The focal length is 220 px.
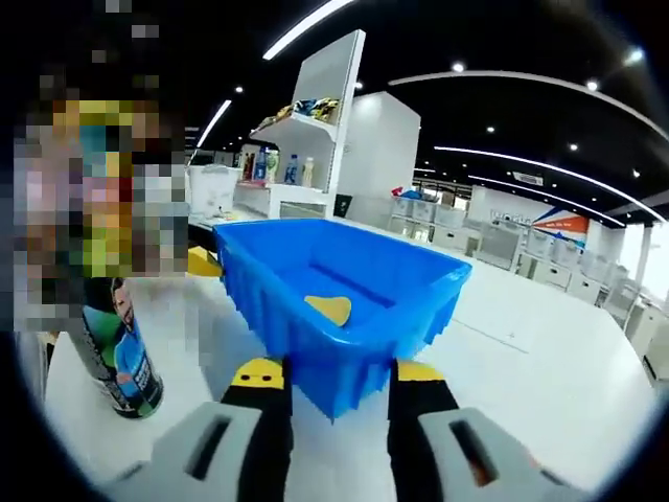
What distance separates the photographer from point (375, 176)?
2.802 m

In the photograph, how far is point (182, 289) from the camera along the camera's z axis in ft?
0.906

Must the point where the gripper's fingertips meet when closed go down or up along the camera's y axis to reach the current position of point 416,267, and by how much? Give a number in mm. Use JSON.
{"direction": "up", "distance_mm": 40}

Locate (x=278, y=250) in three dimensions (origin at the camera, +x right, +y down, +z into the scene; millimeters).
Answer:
(-86, -2, 274)

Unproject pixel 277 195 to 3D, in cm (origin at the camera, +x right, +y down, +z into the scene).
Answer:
(-32.3, -26.9, 98.4)

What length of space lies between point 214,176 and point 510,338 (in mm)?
1206

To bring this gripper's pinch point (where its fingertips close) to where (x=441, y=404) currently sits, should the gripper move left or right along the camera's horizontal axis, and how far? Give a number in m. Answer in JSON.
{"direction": "right", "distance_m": 0.023}

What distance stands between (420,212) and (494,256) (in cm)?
102.5

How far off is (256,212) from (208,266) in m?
0.964

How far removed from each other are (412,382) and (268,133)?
4.854 feet

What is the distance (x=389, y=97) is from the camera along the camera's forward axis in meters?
2.552

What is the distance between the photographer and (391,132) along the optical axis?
2787 mm

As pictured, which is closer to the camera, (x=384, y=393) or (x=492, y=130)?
(x=384, y=393)

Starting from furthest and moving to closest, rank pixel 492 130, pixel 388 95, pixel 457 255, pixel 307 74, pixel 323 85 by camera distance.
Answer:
1. pixel 492 130
2. pixel 388 95
3. pixel 307 74
4. pixel 323 85
5. pixel 457 255

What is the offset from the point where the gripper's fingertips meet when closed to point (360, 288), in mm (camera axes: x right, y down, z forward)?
(6, -13, 131)

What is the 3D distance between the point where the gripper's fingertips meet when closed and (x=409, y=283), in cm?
10.9

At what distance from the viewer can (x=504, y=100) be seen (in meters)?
2.060

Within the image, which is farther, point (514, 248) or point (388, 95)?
point (388, 95)

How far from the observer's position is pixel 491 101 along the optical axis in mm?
2252

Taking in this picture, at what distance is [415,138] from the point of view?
3.232 metres

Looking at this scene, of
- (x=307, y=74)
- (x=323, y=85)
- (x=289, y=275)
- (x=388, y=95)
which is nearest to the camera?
(x=289, y=275)

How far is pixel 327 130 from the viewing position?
1.049m

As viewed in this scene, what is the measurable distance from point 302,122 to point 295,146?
1.137 feet

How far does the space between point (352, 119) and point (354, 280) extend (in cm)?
319.8

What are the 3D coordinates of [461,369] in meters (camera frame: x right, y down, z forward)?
(0.137, 0.140, 0.209)

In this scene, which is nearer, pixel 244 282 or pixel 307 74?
pixel 244 282

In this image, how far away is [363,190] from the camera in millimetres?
2828
